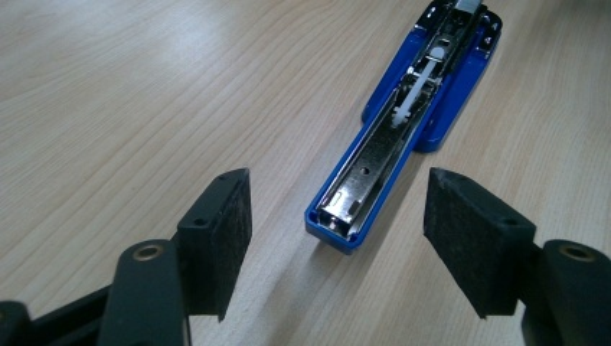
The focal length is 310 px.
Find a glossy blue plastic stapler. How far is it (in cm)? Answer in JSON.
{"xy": [434, 74], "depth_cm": 17.2}
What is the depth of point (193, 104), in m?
0.203
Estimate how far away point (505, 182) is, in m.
0.172
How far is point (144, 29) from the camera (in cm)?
24.3
